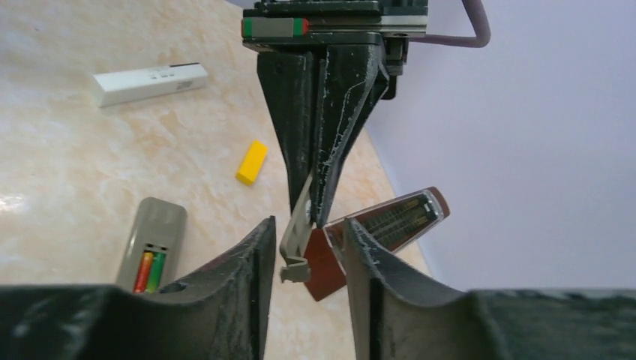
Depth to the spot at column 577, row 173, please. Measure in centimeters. Approximately 50.6 cm
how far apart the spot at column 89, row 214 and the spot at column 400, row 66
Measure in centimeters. Approximately 31.1 cm
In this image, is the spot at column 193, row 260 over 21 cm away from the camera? Yes
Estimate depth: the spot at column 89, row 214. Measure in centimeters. Approximately 31.0 cm
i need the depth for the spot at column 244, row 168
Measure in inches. Approximately 17.7 in
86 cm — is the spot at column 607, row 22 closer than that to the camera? Yes
